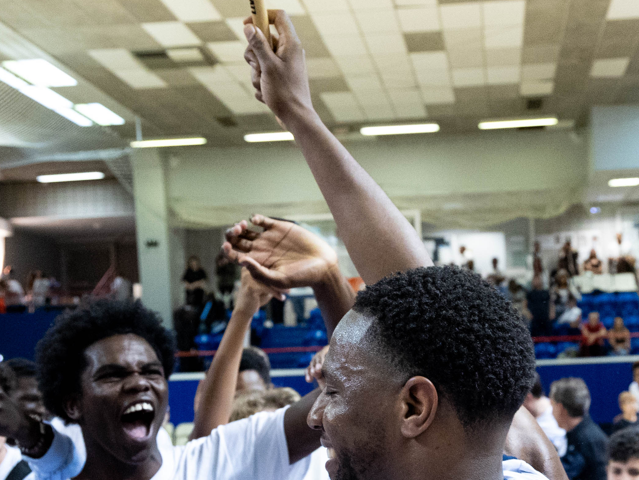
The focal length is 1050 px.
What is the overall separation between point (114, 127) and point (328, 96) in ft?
11.7

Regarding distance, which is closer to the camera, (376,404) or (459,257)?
(376,404)

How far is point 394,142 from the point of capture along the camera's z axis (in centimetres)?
1744

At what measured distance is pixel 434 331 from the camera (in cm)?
134

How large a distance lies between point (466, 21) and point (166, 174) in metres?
7.51

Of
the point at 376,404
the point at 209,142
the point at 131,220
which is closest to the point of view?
the point at 376,404

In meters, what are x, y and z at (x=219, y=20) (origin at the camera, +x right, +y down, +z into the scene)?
(-1.07, -2.39, 11.96)

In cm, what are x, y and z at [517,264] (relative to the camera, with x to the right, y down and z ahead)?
(375, 47, 1963)

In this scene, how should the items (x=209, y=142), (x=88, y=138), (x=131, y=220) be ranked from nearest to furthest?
(x=88, y=138) < (x=209, y=142) < (x=131, y=220)

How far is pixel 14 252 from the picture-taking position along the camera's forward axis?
22.6 metres

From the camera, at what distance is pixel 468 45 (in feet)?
42.3

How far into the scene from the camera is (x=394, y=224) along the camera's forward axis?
72.9 inches

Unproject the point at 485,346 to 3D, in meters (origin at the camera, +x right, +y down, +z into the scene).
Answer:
(0.22, 0.14, 1.34)

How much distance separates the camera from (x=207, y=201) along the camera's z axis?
17913mm

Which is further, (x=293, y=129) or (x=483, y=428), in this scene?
(x=293, y=129)

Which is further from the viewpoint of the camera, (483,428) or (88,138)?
(88,138)

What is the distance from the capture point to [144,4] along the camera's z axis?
1144cm

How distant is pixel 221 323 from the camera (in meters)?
15.6

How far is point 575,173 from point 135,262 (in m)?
11.4

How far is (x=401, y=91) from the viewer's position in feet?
48.1

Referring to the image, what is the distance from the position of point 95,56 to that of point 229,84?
1.95 m

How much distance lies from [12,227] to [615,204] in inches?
479

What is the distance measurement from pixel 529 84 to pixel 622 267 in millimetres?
4564
